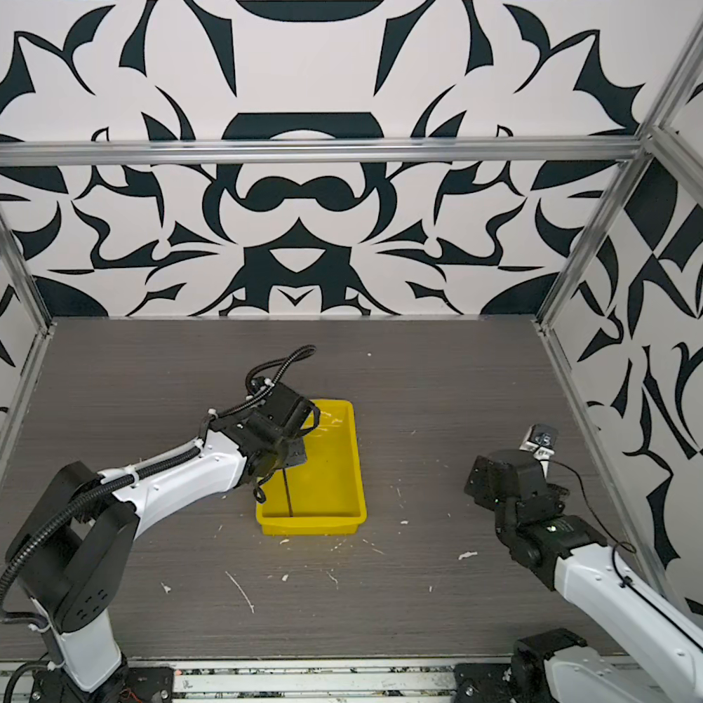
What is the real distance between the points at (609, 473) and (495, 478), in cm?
51.7
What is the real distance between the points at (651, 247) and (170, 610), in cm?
103.2
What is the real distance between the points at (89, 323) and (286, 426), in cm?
72.7
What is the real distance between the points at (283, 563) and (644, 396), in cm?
71.4
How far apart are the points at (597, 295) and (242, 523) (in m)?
0.867
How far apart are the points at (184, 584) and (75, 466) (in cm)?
44.3
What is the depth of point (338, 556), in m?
0.892
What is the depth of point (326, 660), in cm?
79.3
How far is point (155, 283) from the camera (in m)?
1.201
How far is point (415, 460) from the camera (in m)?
1.005
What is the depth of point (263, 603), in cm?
83.8
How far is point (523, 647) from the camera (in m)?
0.679
